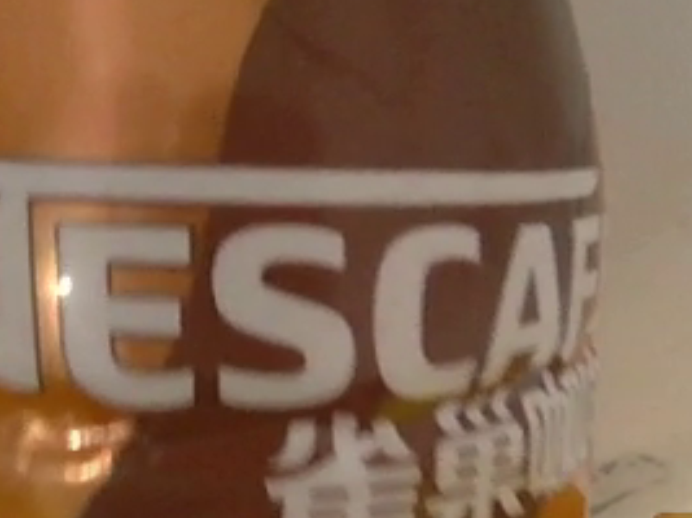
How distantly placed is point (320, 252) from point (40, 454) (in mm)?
19

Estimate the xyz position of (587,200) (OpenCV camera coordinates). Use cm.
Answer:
(1.5, -0.4, 6.7)

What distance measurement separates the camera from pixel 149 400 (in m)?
0.056

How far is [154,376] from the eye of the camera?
0.056 metres

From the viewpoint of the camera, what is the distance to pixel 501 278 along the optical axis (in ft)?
0.201

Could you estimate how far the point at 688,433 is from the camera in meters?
0.115

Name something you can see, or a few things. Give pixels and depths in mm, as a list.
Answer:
- orange-and-brown Nescafe-labelled bottle (226, 187): 55 mm

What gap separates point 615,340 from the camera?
112mm

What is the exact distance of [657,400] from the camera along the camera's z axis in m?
0.114

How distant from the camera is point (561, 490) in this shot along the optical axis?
6.7 cm

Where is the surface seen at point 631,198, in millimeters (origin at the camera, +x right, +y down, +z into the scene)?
(29, -6, 107)

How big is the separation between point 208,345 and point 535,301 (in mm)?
20

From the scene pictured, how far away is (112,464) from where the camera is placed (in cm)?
5.7

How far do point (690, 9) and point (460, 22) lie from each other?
0.050 meters

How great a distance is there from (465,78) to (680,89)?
5.1 centimetres
